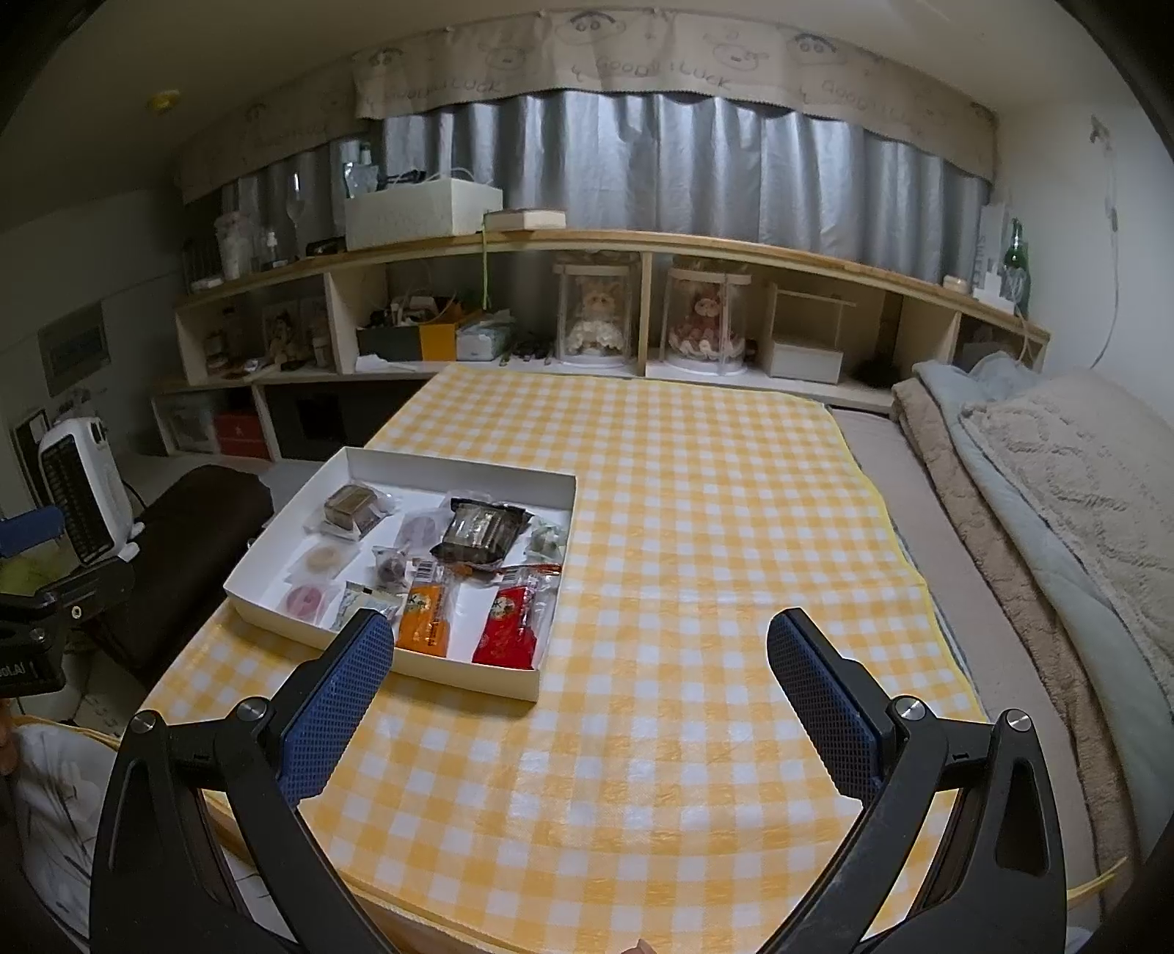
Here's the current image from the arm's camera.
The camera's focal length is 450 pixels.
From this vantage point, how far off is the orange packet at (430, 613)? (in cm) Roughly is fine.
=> 37 cm
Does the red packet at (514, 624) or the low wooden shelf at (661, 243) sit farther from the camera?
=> The low wooden shelf
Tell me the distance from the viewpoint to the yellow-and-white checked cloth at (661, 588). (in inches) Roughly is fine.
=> 18 in
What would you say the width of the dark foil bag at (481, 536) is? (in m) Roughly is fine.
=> 0.07 m
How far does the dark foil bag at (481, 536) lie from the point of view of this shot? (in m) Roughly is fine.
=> 0.44 m
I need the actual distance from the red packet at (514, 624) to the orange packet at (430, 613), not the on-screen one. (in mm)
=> 76 mm
